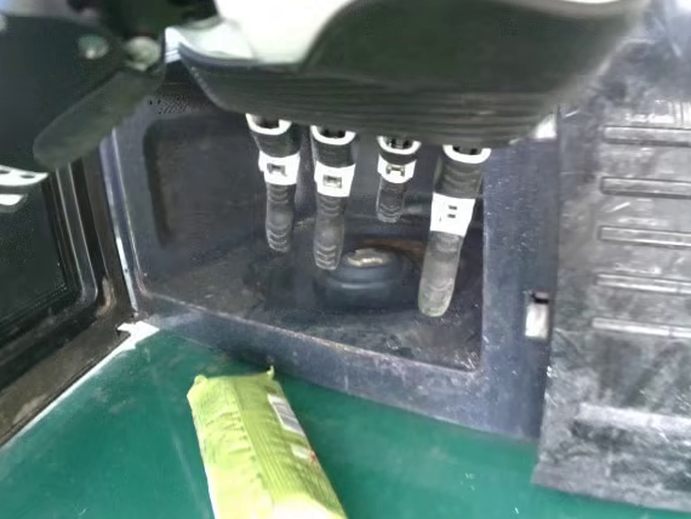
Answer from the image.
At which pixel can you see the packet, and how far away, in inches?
(x=260, y=454), 7.3in
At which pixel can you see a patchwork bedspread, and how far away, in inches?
I don't see a patchwork bedspread.
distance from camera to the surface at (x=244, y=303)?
The surface at (x=244, y=303) sits about 12.9in away.
